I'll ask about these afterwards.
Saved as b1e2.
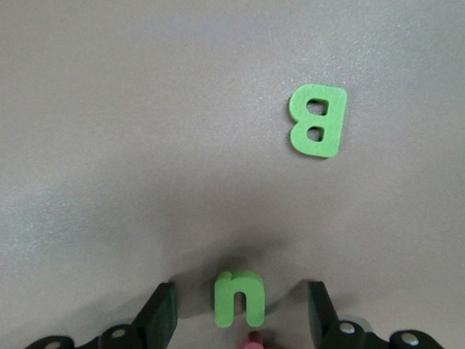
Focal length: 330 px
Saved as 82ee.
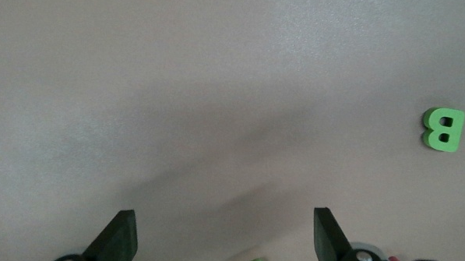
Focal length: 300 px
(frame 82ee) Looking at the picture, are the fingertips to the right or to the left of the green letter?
Left.
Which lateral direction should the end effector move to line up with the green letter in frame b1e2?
Right.
